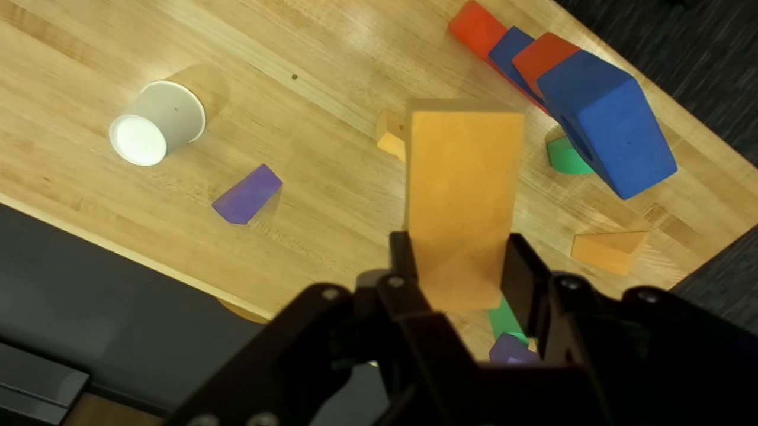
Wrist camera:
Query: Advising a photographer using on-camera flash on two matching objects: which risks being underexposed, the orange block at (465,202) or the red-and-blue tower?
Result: the red-and-blue tower
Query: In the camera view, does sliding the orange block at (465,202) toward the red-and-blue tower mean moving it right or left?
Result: right
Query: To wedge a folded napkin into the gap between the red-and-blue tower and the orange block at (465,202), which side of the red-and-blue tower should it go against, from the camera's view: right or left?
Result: left
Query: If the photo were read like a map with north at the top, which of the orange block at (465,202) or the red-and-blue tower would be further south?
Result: the orange block
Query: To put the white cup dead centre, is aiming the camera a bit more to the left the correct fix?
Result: yes
